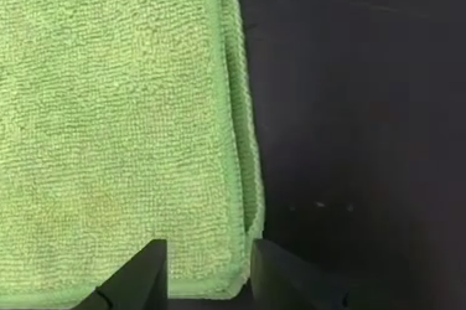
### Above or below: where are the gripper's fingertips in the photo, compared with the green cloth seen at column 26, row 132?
below

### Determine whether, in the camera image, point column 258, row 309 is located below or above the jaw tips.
below

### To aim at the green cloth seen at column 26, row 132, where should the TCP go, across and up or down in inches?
left by 2.8 and up by 0.8

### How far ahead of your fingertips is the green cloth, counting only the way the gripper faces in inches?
2.6

